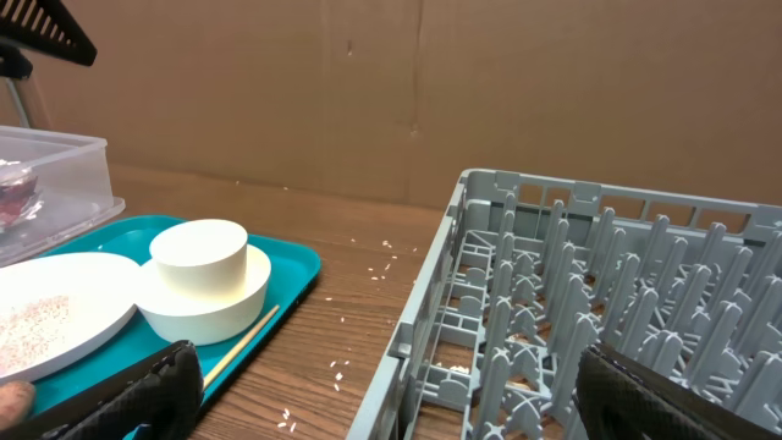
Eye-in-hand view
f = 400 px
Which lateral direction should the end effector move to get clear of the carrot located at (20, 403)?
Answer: Right
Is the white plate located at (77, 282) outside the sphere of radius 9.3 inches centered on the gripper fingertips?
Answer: Yep
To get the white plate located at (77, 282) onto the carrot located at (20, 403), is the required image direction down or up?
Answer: Down
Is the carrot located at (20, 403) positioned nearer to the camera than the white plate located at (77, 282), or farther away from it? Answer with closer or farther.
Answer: Closer
